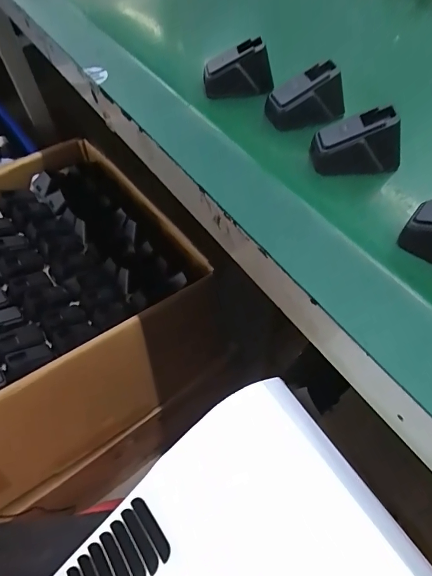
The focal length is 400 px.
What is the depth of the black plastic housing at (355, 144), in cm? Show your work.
Endpoints: (311, 141), (400, 141)
True span ≈ 7.2 cm
Span in the image = 400 - 311 = 89 px
Depth = focal length * true span / span in the image = 400 * 7.2 / 89 = 32.4 cm
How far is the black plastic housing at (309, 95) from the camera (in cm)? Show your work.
Endpoints: (265, 104), (342, 89)
True span ≈ 7.2 cm
Span in the image = sqrt((342 - 265)^2 + (104 - 89)^2) = 78 px
Depth = focal length * true span / span in the image = 400 * 7.2 / 78 = 36.9 cm
